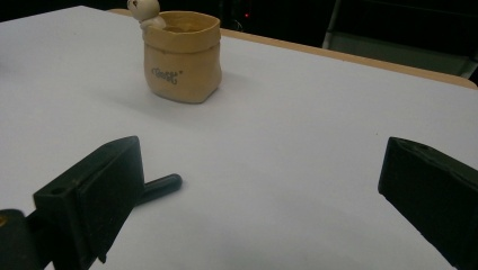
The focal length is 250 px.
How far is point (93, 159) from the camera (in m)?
0.071
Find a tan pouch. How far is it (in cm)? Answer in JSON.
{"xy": [183, 73], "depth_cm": 24.1}
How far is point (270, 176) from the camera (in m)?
0.191
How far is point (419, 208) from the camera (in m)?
0.072
